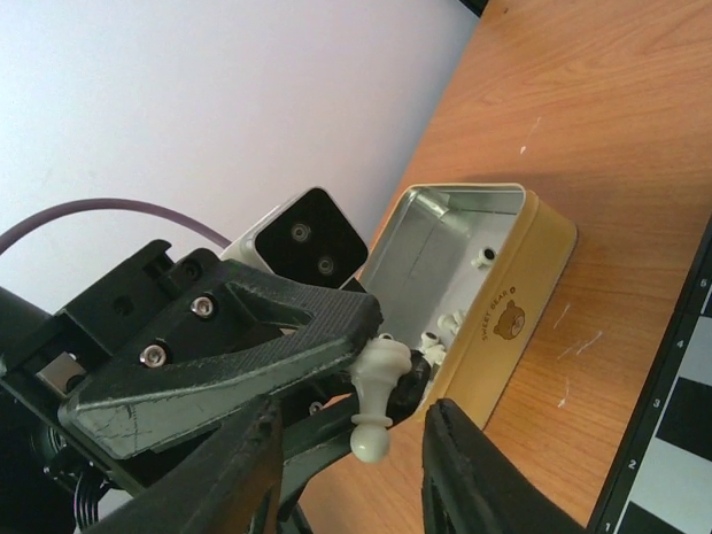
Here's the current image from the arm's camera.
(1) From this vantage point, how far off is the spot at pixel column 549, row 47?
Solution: From where the picture was taken, the spot at pixel column 549, row 47 is about 18.2 in away.
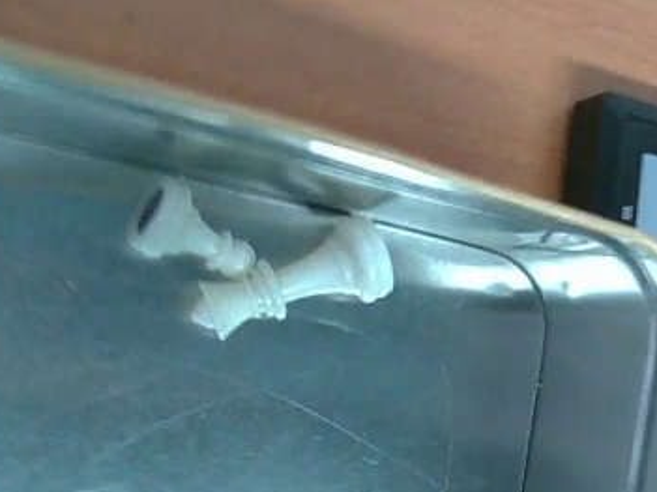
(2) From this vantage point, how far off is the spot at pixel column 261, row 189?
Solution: From where the picture was taken, the spot at pixel column 261, row 189 is about 6.5 in away.
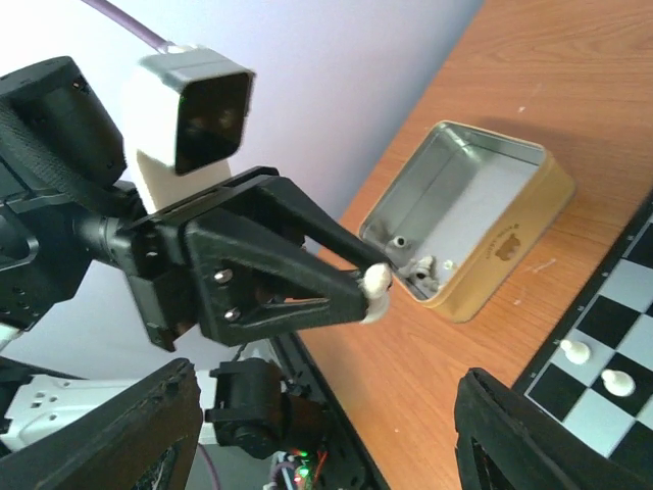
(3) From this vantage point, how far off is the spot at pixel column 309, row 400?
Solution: From where the picture was taken, the spot at pixel column 309, row 400 is about 18.7 in away.
